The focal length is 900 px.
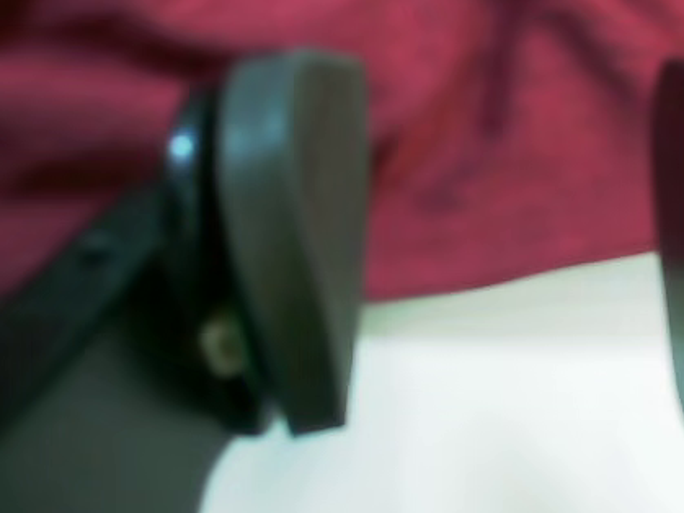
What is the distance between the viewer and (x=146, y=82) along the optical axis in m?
0.179

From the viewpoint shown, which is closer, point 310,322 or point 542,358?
point 310,322

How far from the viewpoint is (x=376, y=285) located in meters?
0.173

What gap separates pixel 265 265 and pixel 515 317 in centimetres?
9.9

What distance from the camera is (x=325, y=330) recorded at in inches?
3.53

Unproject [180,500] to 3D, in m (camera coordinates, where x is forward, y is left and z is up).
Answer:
(0.091, 0.015, -0.023)

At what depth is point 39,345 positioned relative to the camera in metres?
0.076

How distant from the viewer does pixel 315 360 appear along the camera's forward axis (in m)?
0.091

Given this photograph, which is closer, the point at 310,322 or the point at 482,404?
the point at 310,322

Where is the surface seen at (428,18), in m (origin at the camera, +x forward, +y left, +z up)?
(0.176, -0.017, 0.047)

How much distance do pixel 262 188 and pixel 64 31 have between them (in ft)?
0.373

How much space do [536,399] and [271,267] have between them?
0.102 meters

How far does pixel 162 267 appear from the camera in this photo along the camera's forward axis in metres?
0.087

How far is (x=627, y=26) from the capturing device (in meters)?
0.170

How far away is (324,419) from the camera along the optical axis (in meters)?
0.095

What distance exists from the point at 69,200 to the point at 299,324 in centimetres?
10.6

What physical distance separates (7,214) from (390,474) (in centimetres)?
8.8

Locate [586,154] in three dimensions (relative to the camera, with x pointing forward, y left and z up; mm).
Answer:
(172, -49, 20)

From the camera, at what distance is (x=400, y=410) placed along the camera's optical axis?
6.92 inches

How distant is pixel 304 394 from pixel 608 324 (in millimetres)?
97
